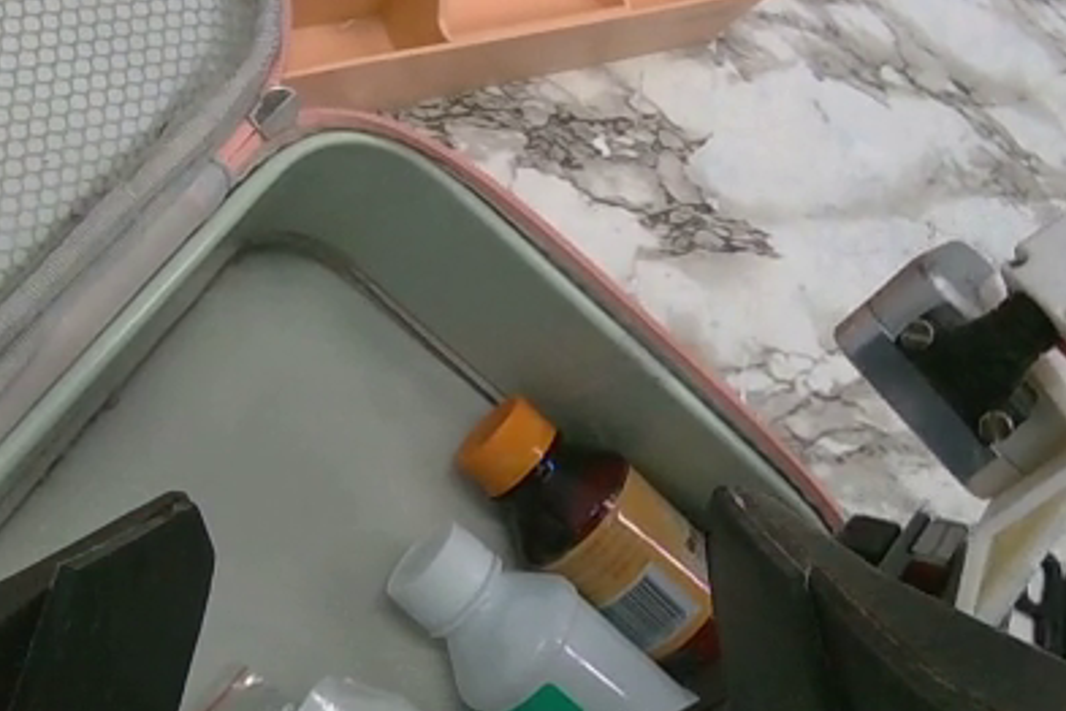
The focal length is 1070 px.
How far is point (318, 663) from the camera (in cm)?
30.7
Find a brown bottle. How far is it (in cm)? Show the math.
Location: (589, 522)
Opposite edges: (567, 580), (643, 477)
Size in pixels = √((643 − 567)² + (580 − 477)²) = 128 px
Actual size ≈ 3.8 cm
Distance = focal length × actual size / size in pixels = 1070 × 3.8 / 128 = 31.8 cm
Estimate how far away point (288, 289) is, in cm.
33.3
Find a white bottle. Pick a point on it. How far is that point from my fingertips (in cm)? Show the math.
Where the fingertips would meet: at (454, 513), depth ≈ 14.9 cm
White bottle: at (541, 663), depth ≈ 29.4 cm
Ahead = object depth − fingertip depth = 29.4 − 14.9 = 14.5 cm
Right of the fingertips ≈ 1.7 cm
Down from the fingertips ≈ 5.9 cm
Total distance = √(ahead² + right² + down²) = √(14.5² + 1.7² + 5.9²) = 15.7 cm
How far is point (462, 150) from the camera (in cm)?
38.4
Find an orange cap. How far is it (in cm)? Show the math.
Location: (511, 440)
Opposite edges: (471, 480), (539, 413)
Size in pixels = √((539 − 471)² + (480 − 413)²) = 95 px
Actual size ≈ 2.9 cm
Distance = focal length × actual size / size in pixels = 1070 × 2.9 / 95 = 32.7 cm
